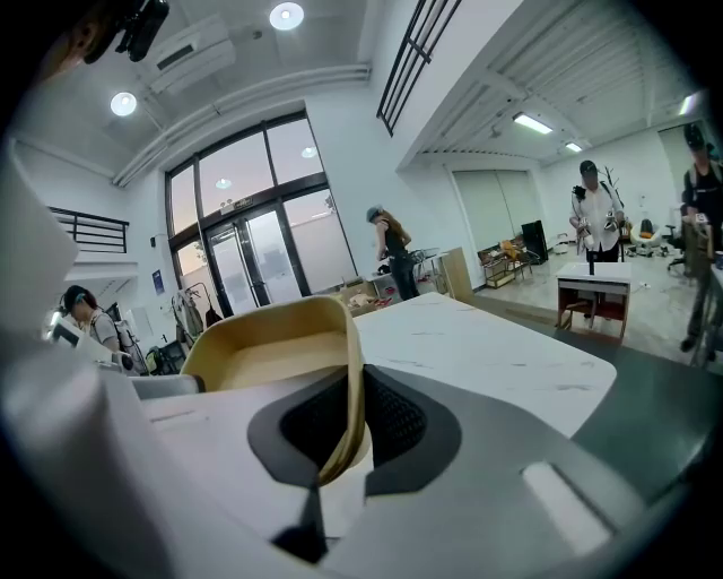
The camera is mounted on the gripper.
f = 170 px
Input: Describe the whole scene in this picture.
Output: A gripper is holding an open container beside a white table in a bright, high-ceilinged room with white walls. Several people wearing headgear are standing around the room, some at other work surfaces. Tall dark-framed windows and glass doors are in the background.
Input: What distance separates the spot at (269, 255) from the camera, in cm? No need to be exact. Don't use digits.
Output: two hundred ninety centimetres
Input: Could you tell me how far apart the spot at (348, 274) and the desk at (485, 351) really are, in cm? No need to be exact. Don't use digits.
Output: two hundred eighty-eight centimetres
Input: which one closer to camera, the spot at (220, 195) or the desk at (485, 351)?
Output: the desk at (485, 351)
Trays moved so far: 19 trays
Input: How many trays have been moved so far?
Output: So far, 19 trays have been moved.
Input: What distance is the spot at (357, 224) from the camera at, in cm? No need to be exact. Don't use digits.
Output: two hundred ninety centimetres
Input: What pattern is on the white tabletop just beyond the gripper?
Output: It has thin, scattered marble-like streaks.
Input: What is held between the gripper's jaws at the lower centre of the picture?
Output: It is a shallow, yellowish-tan tray or open container with rounded corners.
